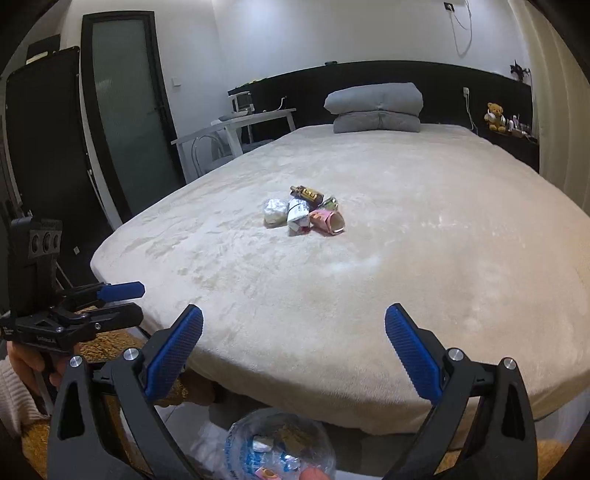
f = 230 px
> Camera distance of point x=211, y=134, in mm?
1769 millimeters from the camera.
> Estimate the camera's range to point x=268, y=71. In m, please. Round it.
Somewhere near 1.75 meters.
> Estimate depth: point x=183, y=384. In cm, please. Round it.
It's roughly 44 centimeters from the lens.
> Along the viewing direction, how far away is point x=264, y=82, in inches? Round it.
Roughly 71 inches.
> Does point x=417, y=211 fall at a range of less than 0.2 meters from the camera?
no
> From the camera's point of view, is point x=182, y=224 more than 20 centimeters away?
yes
